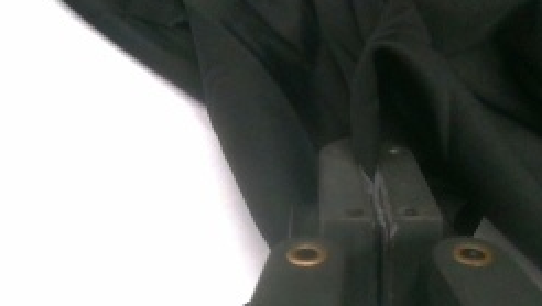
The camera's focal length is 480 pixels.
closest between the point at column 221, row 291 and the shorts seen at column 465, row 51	The point at column 221, row 291.
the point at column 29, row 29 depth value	17.6 cm.
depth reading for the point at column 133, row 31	17.1 cm.
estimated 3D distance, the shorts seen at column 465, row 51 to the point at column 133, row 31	12.7 cm.
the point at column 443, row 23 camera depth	18.4 cm.
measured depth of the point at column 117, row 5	17.5 cm.
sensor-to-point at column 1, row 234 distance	14.6 cm.
